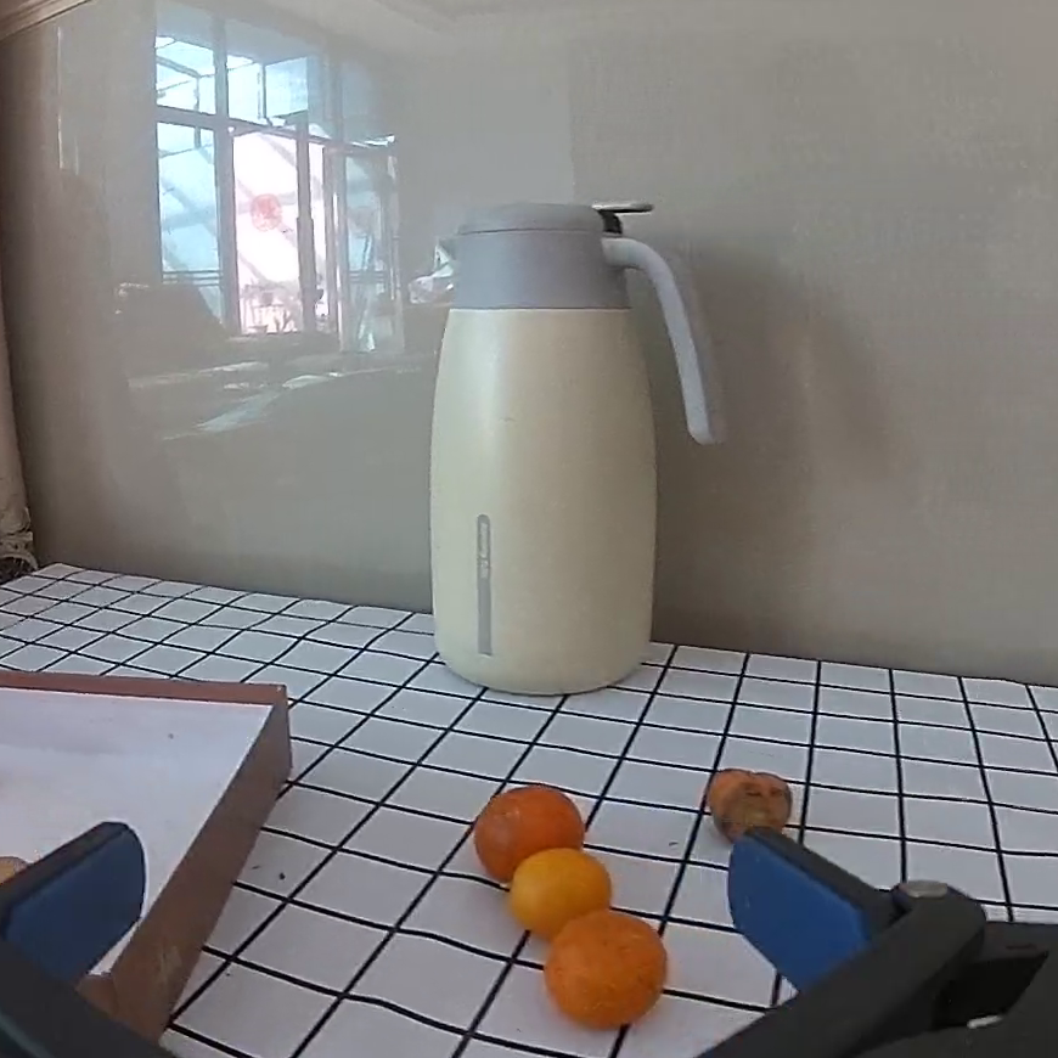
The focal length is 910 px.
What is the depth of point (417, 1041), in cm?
27.3
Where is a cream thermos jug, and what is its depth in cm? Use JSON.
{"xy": [544, 463], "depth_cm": 47.3}
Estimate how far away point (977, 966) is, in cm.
7.6
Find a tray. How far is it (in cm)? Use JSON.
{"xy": [219, 840], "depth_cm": 33.6}
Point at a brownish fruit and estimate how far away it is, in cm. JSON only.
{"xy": [750, 798], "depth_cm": 35.5}
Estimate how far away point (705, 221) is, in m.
0.52
